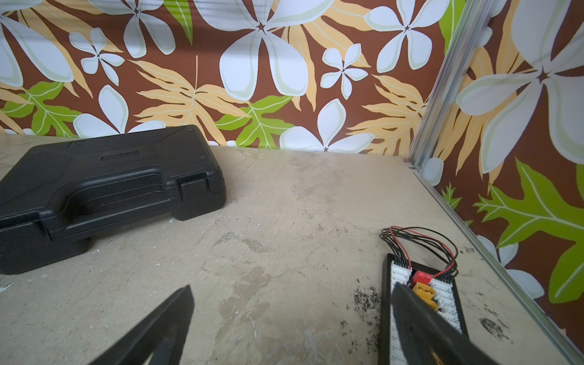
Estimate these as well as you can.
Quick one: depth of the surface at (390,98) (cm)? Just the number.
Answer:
45.8
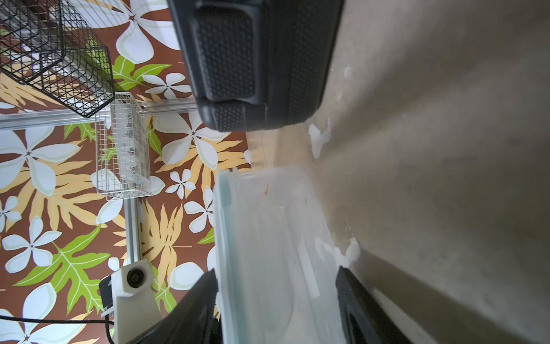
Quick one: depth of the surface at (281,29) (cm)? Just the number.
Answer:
7.0
